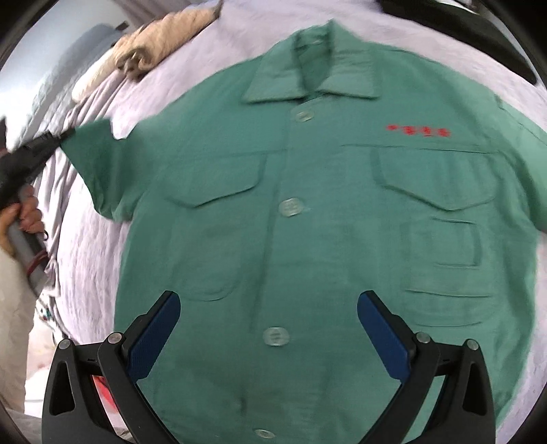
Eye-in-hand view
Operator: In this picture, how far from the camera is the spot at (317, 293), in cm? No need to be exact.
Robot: about 16 cm
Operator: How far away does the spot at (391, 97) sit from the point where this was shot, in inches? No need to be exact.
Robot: about 6 in
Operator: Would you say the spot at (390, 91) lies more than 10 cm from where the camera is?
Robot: yes
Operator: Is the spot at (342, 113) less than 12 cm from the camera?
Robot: no
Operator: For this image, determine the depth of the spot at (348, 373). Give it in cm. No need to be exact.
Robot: about 13 cm
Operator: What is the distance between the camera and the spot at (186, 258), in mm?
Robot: about 204 mm
